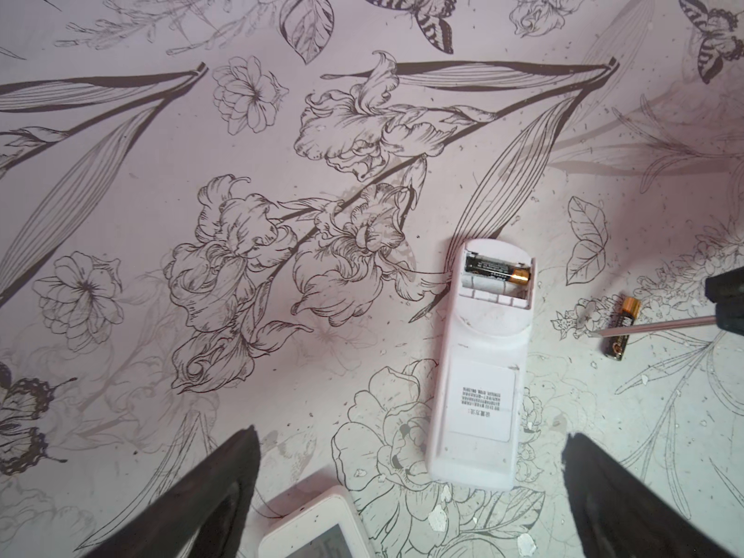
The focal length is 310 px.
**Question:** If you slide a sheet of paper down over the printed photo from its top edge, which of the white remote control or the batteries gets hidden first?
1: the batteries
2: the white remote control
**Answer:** 1

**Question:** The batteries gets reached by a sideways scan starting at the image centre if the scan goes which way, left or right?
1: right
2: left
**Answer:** 1

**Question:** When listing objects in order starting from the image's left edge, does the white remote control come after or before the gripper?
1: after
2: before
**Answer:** 1

